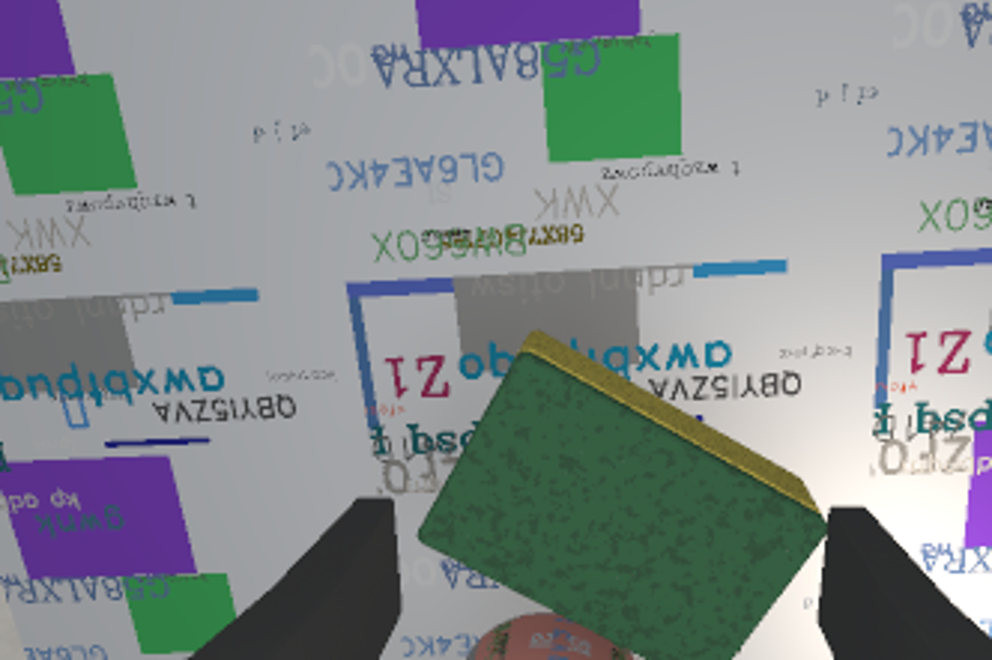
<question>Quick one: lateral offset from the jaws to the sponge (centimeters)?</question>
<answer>0.3 right</answer>
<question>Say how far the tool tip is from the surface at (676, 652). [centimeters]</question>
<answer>11.6</answer>
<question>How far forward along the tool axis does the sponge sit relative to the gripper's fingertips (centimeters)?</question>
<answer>8.3</answer>
